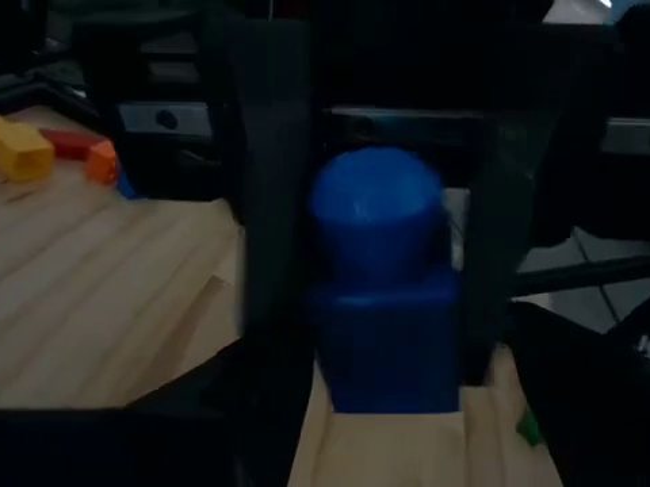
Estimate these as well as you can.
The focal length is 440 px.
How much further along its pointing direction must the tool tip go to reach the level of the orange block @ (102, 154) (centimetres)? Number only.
31.6

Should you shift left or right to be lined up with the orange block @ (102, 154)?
left

